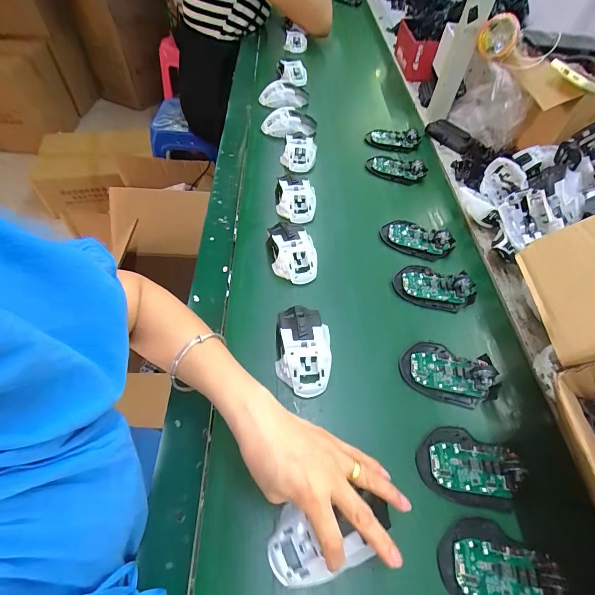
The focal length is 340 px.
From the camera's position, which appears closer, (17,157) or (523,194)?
(523,194)

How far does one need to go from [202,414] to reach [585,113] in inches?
30.16

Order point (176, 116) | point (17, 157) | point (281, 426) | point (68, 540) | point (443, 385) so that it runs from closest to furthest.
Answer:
point (68, 540) < point (281, 426) < point (443, 385) < point (176, 116) < point (17, 157)

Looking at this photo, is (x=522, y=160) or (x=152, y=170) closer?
(x=522, y=160)

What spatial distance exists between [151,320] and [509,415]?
455 millimetres

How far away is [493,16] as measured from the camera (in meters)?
0.616

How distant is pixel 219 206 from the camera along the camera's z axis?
0.559 m

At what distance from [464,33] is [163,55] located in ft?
3.599

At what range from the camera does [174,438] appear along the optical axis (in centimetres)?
36.1

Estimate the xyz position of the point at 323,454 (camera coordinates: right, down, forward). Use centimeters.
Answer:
(2.1, 13.0, 27.8)

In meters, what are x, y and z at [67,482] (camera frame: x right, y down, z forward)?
(-0.136, 0.110, 0.201)

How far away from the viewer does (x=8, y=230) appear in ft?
0.660

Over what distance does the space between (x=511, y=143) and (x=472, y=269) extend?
33.8cm

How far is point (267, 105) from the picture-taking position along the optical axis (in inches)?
29.17

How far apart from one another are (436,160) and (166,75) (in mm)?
1235

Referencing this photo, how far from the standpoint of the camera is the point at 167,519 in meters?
0.315

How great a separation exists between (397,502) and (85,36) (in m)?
2.068

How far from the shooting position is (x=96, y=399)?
0.227m

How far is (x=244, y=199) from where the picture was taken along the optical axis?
1.991ft

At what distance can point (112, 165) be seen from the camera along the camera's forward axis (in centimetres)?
122.1

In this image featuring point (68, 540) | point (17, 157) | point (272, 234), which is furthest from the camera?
point (17, 157)

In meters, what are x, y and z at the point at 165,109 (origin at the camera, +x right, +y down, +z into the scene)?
(-0.444, -0.631, 1.131)

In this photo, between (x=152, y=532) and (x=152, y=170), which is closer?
(x=152, y=532)
